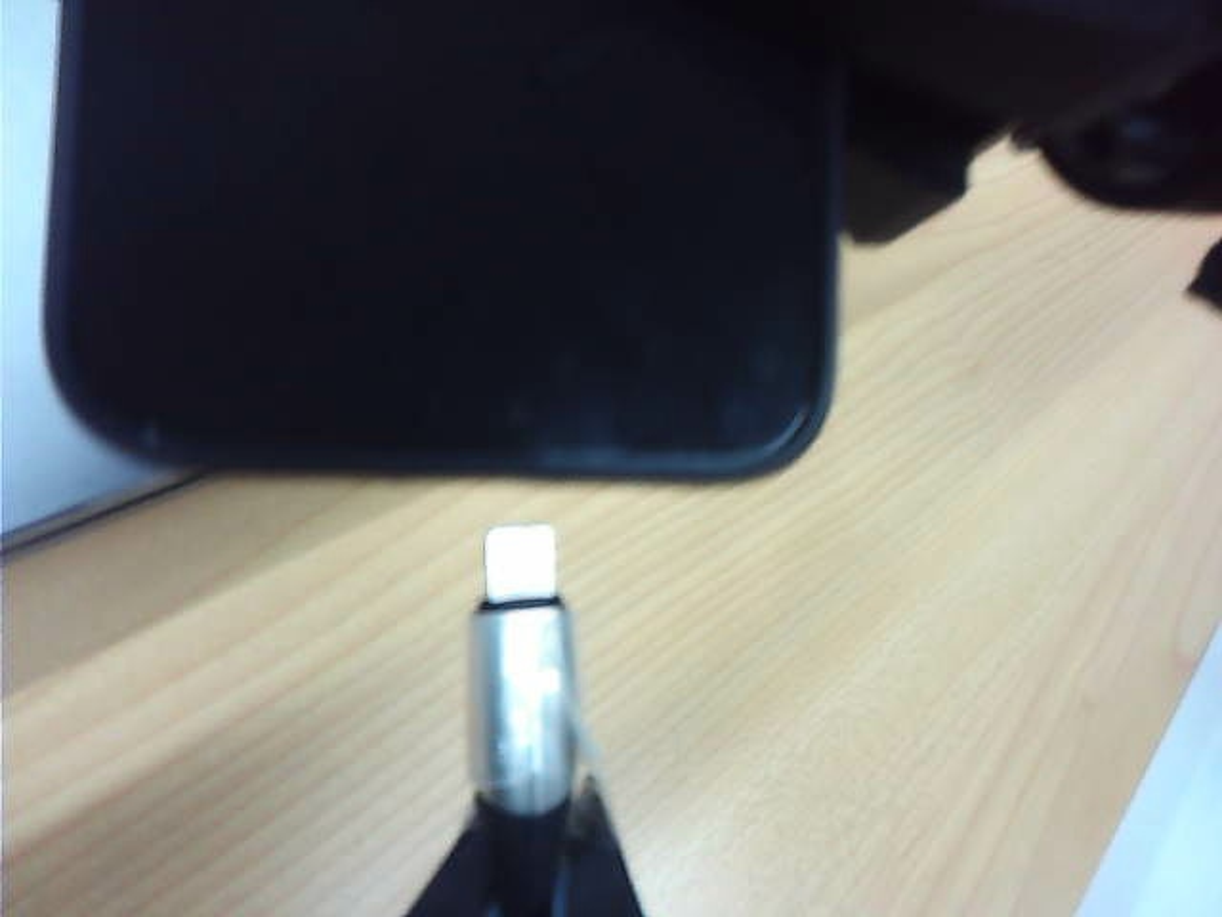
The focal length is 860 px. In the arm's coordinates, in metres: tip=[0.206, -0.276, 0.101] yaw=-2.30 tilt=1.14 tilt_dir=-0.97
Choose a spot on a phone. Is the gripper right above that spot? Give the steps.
Phone: at (442, 230)
Where the gripper would land: (368, 884)
Offset right in the picture ≈ -0.028 m (measured in the arm's xy plane; from this camera angle, the point appears right of the landing spot)
Offset up in the picture ≈ 0.046 m
Picture right, in the arm's axes = (cos(yaw), sin(yaw)) = (cos(-2.30), sin(-2.30)) = (-0.666, -0.746)
Picture up, in the arm's axes = (-sin(yaw), cos(yaw)) = (0.746, -0.666)
Move = offset right · picture right + offset up · picture up = -0.028 · (-0.666, -0.746) + 0.046 · (0.746, -0.666) = (0.053, -0.010) m
New position = tip + move = (0.206, -0.276) + (0.053, -0.010) = (0.259, -0.286) m
Distance to move = √(0.053² + (-0.010)²) = 0.054 m
Lined up (within 0.02 m)? 0.054 ≥ 0.02, so no
